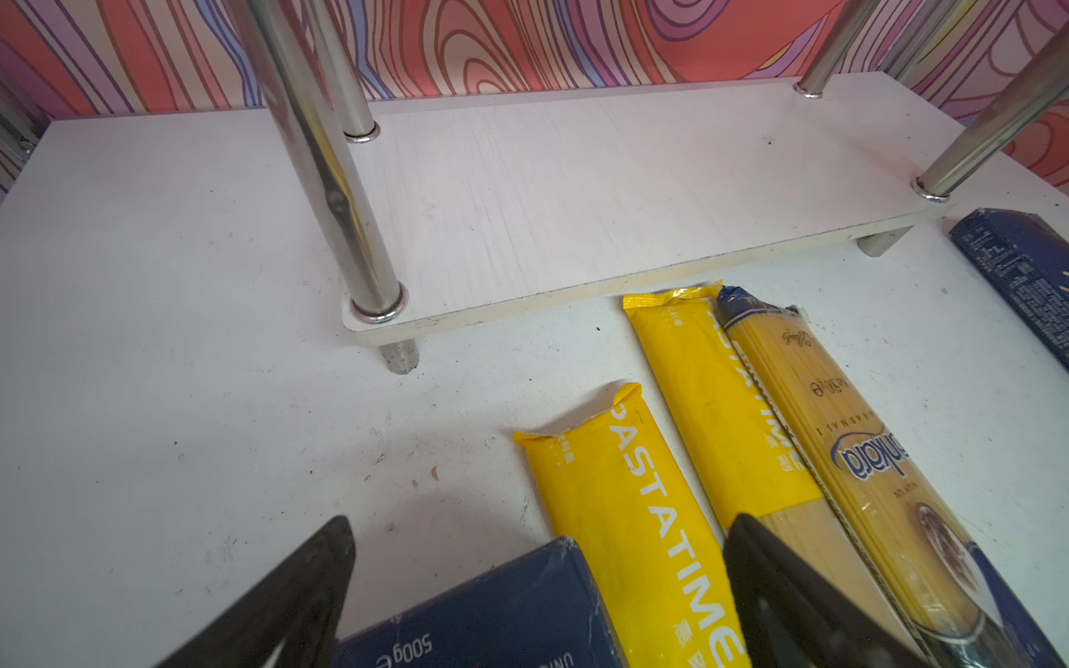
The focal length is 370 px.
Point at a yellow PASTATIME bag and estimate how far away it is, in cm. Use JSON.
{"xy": [755, 476], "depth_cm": 21.6}
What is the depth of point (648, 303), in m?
0.294
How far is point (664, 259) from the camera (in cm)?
25.3
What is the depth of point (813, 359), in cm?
26.5
